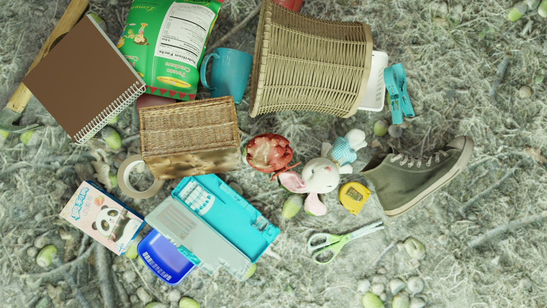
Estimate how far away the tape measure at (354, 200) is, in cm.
83.6
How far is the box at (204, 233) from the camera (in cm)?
80.3
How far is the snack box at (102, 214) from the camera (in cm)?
81.8
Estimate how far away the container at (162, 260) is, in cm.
80.3
